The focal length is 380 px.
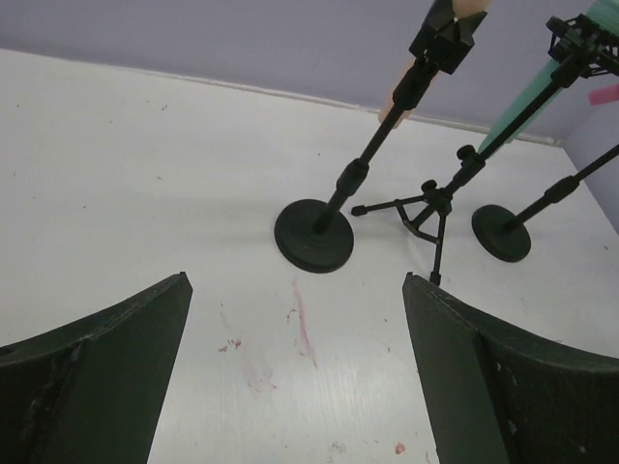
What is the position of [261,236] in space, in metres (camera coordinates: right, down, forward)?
(-0.066, 0.000, 0.493)

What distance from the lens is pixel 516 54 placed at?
2.238 feet

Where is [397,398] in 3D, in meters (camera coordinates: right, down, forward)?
(0.099, 0.188, 0.438)

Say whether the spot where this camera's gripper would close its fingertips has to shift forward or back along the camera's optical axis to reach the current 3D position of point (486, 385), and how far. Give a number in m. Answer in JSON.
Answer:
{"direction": "back", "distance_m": 0.070}

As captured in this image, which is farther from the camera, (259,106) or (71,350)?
(259,106)

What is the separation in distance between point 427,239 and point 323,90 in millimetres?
332

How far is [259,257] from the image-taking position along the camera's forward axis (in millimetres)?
476

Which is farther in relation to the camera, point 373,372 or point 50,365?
point 373,372

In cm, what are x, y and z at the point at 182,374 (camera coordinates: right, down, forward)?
(-13.0, 13.9, 37.8)

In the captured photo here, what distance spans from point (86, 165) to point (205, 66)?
255 mm

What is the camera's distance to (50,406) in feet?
0.233

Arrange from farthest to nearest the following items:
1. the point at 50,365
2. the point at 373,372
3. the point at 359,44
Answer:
the point at 359,44 > the point at 373,372 > the point at 50,365

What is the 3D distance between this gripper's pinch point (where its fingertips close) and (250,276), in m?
0.318

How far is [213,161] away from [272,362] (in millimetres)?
285

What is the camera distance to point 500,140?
419 millimetres

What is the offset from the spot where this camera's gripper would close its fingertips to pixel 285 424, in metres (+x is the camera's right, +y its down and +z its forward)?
(-0.020, 0.174, 0.236)

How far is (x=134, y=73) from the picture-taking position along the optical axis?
1.871 feet

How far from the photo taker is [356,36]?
60.0cm

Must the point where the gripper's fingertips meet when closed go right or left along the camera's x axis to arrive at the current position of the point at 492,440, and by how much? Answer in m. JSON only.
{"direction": "right", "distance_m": 0.044}

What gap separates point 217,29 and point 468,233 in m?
0.505

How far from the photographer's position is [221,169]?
52.8cm

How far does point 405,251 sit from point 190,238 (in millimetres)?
304

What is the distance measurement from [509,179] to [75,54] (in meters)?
0.782

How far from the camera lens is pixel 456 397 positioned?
97mm

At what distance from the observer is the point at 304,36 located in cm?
58.7

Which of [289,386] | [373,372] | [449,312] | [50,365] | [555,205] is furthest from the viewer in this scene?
[555,205]

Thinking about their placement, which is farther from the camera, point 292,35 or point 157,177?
point 292,35
